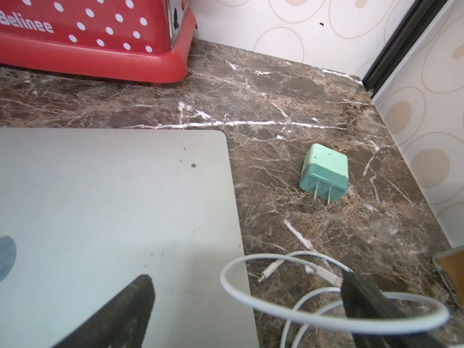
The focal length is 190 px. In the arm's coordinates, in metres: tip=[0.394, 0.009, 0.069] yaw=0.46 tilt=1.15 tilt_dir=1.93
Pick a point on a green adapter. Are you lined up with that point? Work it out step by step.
Green adapter: pixel (324, 174)
Going straight down, the gripper lands at: (235, 297)
Gap right in the image: about 0.078 m
Gap up in the image: about 0.094 m
Image right, in the arm's axes = (cos(yaw), sin(yaw)) = (cos(0.46), sin(0.46)) = (0.896, 0.444)
Image up, in the arm's axes = (-sin(yaw), cos(yaw)) = (-0.444, 0.896)
Move = gap right * image right + gap up * image up = 0.078 * (0.896, 0.444) + 0.094 * (-0.444, 0.896) = (0.028, 0.119) m
Target = tip + move = (0.394, 0.009) + (0.028, 0.119) = (0.422, 0.128) m
Distance to move = sqrt(0.028^2 + 0.119^2) = 0.122 m
Lined up (within 0.02 m)? 0.122 >= 0.02, so no
